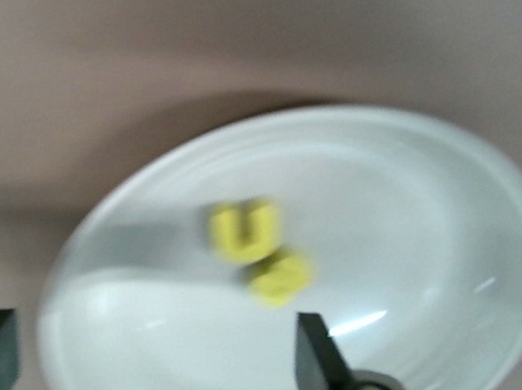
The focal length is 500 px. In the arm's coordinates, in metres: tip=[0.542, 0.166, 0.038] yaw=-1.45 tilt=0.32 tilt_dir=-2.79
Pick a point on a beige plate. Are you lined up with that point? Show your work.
Beige plate: pixel (449, 220)
Where the gripper would land: (158, 256)
Gap right in the image ≈ 0.117 m
Gap up in the image ≈ 0.010 m
Image right, in the arm's axes = (cos(yaw), sin(yaw)) = (cos(-1.45), sin(-1.45)) = (0.121, -0.993)
Image up, in the arm's axes = (-sin(yaw), cos(yaw)) = (0.993, 0.121)
Move = gap right × image right + gap up × image up = 0.117 × (0.121, -0.993) + 0.010 × (0.993, 0.121) = (0.024, -0.115) m
New position = tip + move = (0.542, 0.166) + (0.024, -0.115) = (0.566, 0.051) m
Distance to move = √(0.024² + (-0.115)²) = 0.117 m
Lined up (within 0.02 m)? 0.117 ≥ 0.02, so no
